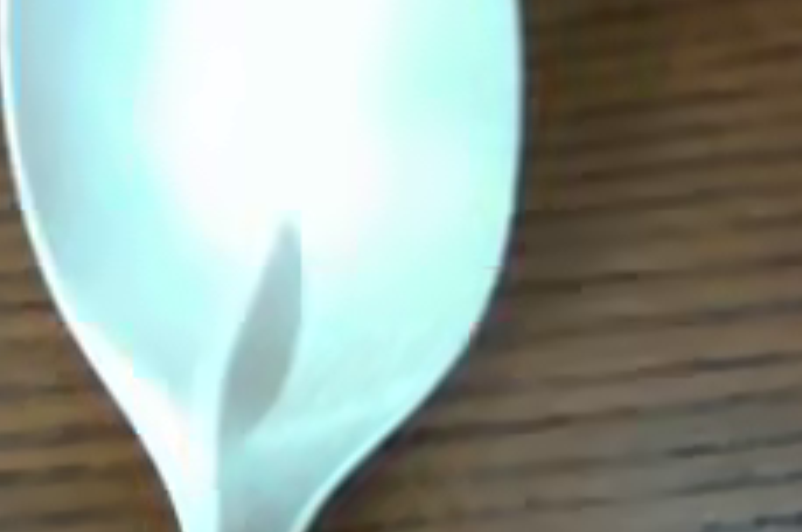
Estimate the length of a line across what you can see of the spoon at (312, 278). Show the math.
Physical size: about 3.2 cm
Endpoints: (47, 278), (495, 278)
Size in pixels = 495 - 47 = 448 px
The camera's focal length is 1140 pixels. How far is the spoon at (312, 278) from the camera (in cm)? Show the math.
Depth = focal length * physical size / size in pixels = 1140 * 3.2 / 448 = 8.1 cm
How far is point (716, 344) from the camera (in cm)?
9.2
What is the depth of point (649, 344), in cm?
9.2
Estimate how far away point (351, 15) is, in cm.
7.8
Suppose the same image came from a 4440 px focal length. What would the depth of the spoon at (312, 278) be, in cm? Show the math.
Depth = focal length * physical size / size in pixels = 4440 * 3.2 / 448 = 31.7 cm
